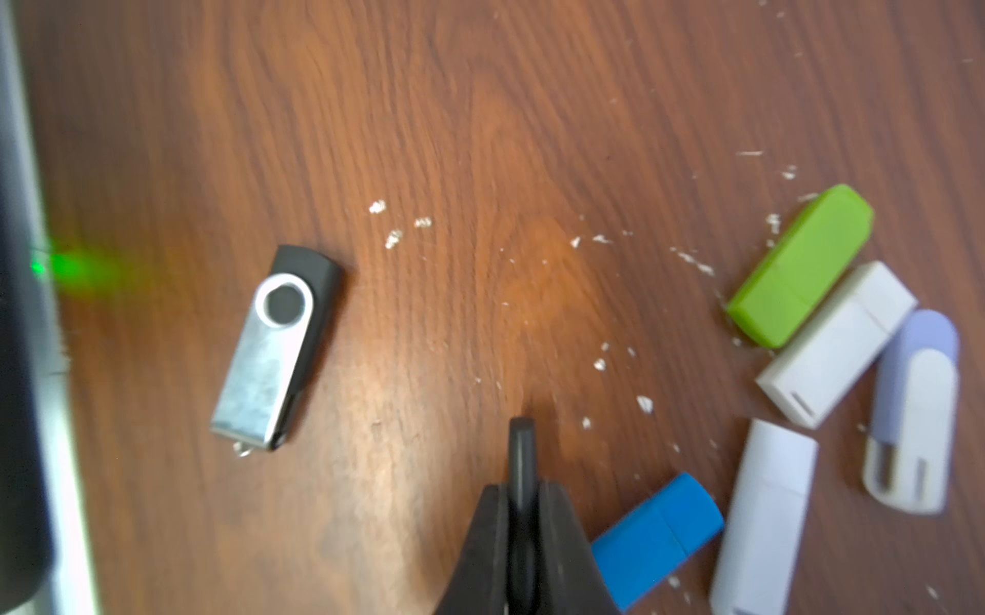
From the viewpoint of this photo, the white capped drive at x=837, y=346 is 0.11 metres away.
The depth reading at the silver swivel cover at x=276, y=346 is 0.10 metres.
